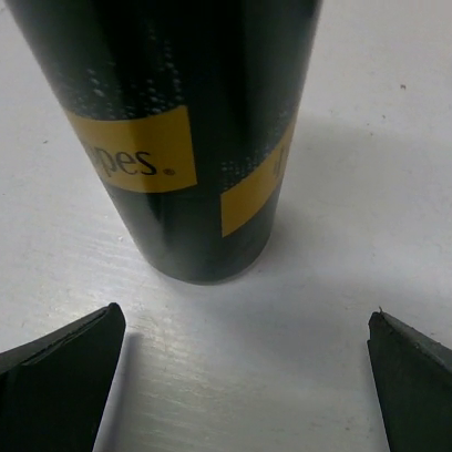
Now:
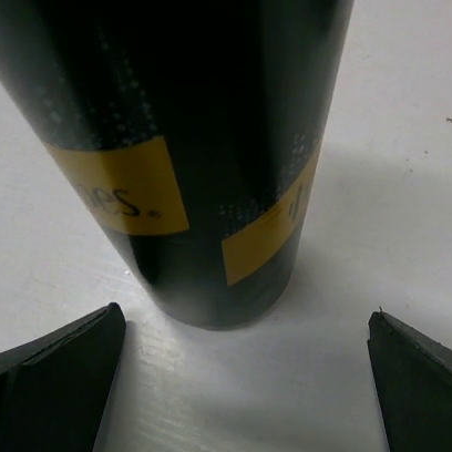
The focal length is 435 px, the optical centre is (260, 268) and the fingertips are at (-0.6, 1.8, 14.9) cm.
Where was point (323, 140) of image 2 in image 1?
[300, 107]
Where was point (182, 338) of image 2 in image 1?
[175, 295]
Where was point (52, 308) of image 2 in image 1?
[53, 275]
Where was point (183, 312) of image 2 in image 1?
[177, 269]
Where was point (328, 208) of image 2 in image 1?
[300, 171]
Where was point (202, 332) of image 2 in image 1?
[194, 287]
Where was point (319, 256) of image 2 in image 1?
[295, 214]
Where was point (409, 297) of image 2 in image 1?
[375, 248]
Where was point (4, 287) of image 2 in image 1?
[4, 258]
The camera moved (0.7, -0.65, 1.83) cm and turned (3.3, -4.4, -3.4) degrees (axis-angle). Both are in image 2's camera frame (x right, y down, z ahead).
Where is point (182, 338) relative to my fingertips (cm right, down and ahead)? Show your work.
Same point in image 1: (175, 295)
Lens distortion: small
Without the rotation = (175, 295) rotated by (-3.3, 4.4, 3.4) degrees = (207, 316)
Shift in x = 207 - 182 = 25 px
Pixels from centre = 207 - 260 = -53 px
Depth = (focal length * move right - pixels from centre * move ahead) / shift = (435 * 0.7 - (-53) * 1.83) / 25 = (304.5 - (-96.99)) / 25 = 401.49 / 25 = 16.1 cm
Right of the camera = (x - centre x) * depth / focal length = (182 - 260) * 16.1 / 435 = -2.9 cm
Down from the camera = (y - centre y) * depth / focal length = (338 - 268) * 16.1 / 435 = 2.6 cm
Offset = (right, down, depth) - fingertips = (-2.9, 2.6, 16.1) - (-0.6, 1.8, 14.9) = (-2.3, 0.8, 1.2) cm
Is that point where the fingertips would close? maybe
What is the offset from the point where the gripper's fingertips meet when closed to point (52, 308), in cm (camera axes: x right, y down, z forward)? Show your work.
Same point in image 1: (53, 275)
Lens distortion: small
Without the rotation = (53, 275) rotated by (-3.3, 4.4, 3.4) degrees = (91, 289)
Shift in x = 91 - 52 = 39 px
Pixels from centre = 91 - 260 = -169 px
Depth = (focal length * move right - pixels from centre * move ahead) / shift = (435 * 0.7 - (-169) * 1.83) / 39 = (304.5 - (-309.27)) / 39 = 613.77 / 39 = 15.7 cm
Right of the camera = (x - centre x) * depth / focal length = (52 - 260) * 15.7 / 435 = -7.5 cm
Down from the camera = (y - centre y) * depth / focal length = (308 - 268) * 15.7 / 435 = 1.4 cm
Offset = (right, down, depth) - fingertips = (-7.5, 1.4, 15.7) - (-0.6, 1.8, 14.9) = (-6.9, -0.4, 0.8) cm
Is that point where the fingertips would close? no
